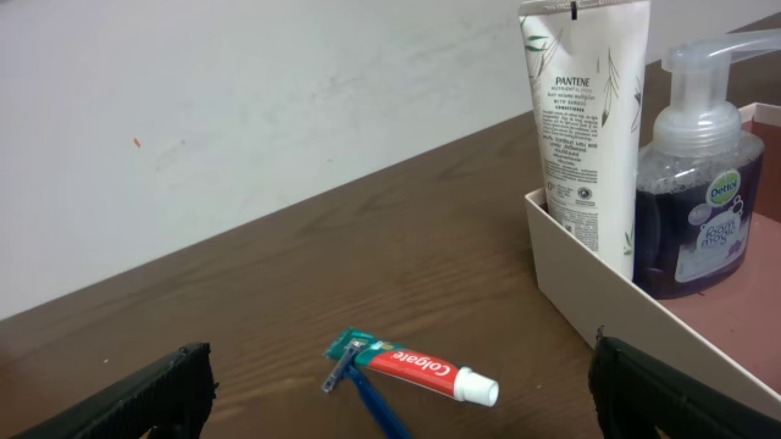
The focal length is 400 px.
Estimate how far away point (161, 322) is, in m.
0.46
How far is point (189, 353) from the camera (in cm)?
8.7
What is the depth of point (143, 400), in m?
0.07
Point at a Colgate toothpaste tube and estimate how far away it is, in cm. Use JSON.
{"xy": [383, 357], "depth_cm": 29.4}
